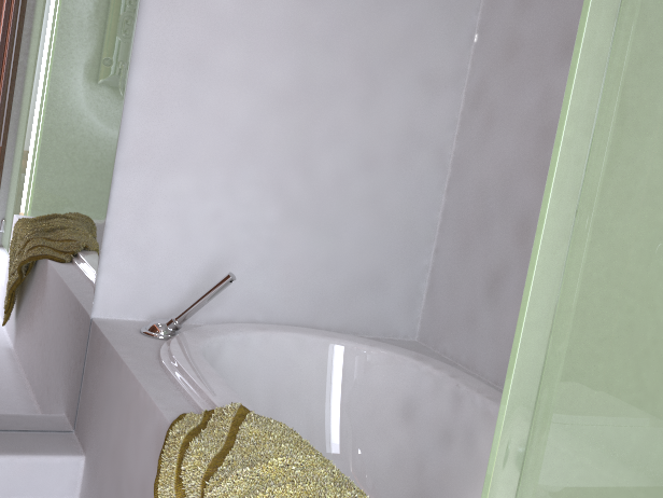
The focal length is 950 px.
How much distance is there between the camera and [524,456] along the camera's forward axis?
1.02m

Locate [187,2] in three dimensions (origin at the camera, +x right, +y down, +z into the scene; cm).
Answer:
(-39, -66, 257)

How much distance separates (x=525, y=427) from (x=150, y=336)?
65.5 inches

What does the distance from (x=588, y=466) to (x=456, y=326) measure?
197 cm

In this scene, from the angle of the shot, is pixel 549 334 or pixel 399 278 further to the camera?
pixel 399 278

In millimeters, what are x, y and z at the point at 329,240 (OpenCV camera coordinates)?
(-5, -25, 2889)

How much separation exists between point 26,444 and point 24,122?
2.75 ft

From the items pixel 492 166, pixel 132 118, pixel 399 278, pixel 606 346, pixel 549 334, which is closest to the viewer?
pixel 606 346

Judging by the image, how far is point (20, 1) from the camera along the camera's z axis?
7.79 feet

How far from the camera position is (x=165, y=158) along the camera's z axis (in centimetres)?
263

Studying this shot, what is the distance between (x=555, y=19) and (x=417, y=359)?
3.34 ft

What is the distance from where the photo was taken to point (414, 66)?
2893 millimetres

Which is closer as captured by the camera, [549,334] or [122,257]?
[549,334]

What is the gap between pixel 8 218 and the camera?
8.08 feet

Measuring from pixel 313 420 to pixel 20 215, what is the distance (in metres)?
0.98

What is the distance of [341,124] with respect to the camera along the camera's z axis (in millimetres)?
2830

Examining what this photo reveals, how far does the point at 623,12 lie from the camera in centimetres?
95

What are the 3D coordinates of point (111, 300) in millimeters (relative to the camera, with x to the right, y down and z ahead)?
(-607, 141, 2643)

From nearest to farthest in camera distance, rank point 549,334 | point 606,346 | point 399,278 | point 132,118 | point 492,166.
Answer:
point 606,346 → point 549,334 → point 132,118 → point 492,166 → point 399,278

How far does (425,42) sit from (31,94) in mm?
1171

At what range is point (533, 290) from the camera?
0.99 metres

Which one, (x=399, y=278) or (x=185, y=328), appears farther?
(x=399, y=278)

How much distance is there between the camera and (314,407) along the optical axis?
108 inches
